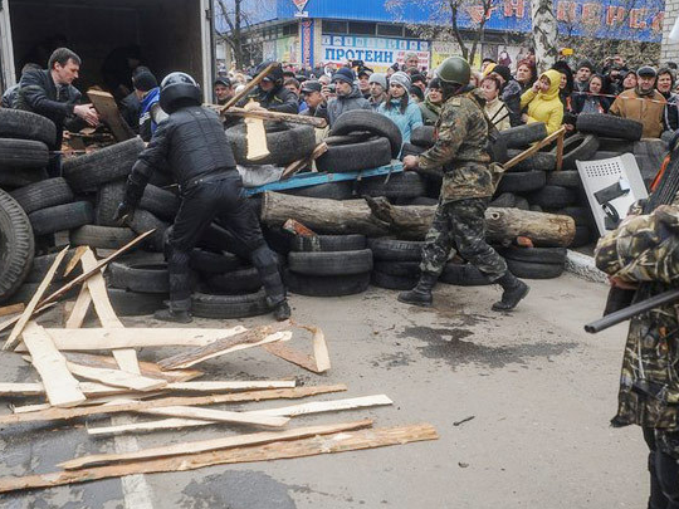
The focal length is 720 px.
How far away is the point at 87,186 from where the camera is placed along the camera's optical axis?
275 inches

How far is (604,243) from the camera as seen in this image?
2.30 m

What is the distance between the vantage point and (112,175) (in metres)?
6.91

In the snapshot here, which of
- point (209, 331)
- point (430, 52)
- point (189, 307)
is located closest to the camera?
point (209, 331)

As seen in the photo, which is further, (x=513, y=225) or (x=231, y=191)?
(x=513, y=225)

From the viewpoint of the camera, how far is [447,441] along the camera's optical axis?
397 centimetres

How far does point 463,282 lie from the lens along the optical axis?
7.60m

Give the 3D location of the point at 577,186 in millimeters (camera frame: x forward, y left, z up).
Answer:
(8604, -2895, 824)

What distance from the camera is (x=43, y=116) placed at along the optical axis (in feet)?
24.1

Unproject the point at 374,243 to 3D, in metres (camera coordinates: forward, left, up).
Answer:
(7.37, -0.36, 0.11)

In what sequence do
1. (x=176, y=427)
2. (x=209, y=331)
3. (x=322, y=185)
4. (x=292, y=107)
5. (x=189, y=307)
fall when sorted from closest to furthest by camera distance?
(x=176, y=427), (x=209, y=331), (x=189, y=307), (x=322, y=185), (x=292, y=107)

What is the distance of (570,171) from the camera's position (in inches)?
335

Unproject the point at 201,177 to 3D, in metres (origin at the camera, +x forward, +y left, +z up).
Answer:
(6.08, 1.13, 0.63)

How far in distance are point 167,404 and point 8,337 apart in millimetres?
2139

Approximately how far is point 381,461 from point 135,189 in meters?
3.60

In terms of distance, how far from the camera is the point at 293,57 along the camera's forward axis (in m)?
42.3

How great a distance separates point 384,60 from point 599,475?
130 feet

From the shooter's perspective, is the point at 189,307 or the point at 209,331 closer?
the point at 209,331

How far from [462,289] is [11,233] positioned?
428 centimetres

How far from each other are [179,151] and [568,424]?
3.82 metres

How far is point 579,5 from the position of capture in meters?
35.0

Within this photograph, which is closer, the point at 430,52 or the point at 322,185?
the point at 322,185

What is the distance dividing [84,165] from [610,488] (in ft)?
17.8
